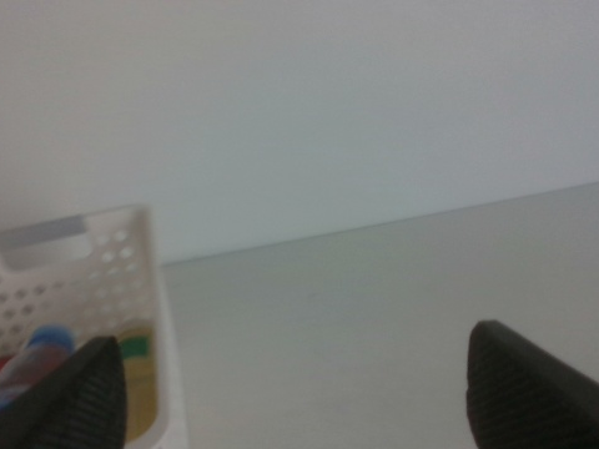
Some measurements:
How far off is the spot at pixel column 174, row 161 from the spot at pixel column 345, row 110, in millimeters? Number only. 193
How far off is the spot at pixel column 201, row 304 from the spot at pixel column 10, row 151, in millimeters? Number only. 245
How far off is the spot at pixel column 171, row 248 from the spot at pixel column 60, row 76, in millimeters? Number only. 225
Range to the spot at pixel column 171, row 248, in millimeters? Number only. 659
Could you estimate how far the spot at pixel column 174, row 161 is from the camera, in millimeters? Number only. 606
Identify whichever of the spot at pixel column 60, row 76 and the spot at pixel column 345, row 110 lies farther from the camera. spot at pixel column 345, row 110
